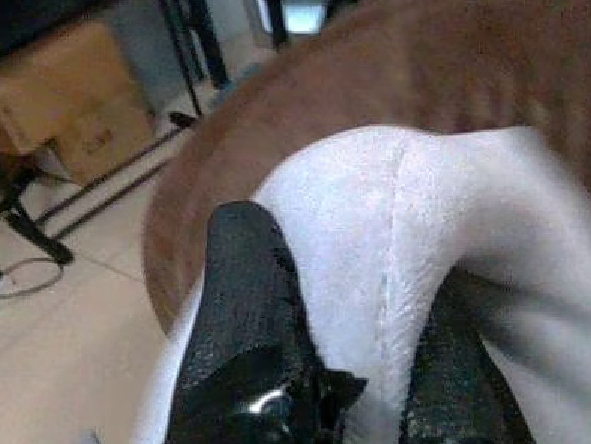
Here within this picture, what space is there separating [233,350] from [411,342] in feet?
0.060

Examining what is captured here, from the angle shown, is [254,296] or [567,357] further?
[567,357]

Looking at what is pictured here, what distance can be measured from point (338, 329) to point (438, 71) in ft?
1.881

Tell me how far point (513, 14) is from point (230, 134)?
29.7cm

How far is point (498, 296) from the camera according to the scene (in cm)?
10.1

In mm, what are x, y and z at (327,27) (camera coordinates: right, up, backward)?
(36, 213, -658)

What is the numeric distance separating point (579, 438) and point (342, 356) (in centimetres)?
6.3

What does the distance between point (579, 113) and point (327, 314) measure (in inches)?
21.37

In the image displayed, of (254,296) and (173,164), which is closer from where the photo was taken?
(254,296)

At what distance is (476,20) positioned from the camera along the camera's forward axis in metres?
0.582

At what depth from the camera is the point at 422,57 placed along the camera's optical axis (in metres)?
0.603

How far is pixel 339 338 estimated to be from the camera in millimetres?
63

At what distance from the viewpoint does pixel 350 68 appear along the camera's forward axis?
62.0 cm

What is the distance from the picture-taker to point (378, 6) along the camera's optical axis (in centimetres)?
64.4

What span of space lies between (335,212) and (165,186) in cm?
58.2

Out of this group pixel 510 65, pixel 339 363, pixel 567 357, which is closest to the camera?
pixel 339 363

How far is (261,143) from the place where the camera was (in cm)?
61.6

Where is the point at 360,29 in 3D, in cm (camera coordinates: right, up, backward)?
(6.9, 20.3, -63.1)

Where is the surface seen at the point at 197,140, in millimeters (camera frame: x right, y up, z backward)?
(-104, 87, -640)

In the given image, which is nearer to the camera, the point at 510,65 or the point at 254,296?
the point at 254,296

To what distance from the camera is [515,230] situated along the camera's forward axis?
87 mm

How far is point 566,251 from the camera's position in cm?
9.6

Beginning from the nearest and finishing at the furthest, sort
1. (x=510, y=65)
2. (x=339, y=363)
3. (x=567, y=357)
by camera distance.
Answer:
(x=339, y=363), (x=567, y=357), (x=510, y=65)
